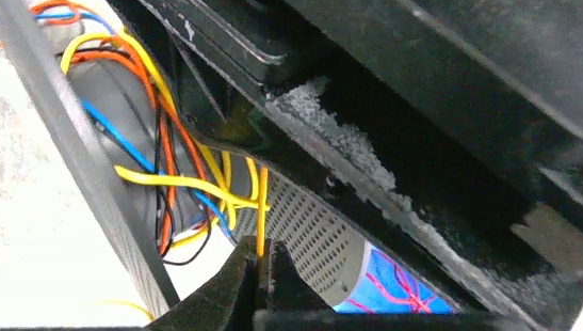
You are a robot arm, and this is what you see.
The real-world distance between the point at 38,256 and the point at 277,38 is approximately 264 millimeters.
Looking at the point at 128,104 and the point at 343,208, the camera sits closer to the point at 343,208.
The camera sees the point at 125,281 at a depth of 302 millimeters.
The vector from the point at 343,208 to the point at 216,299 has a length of 31 millimeters.
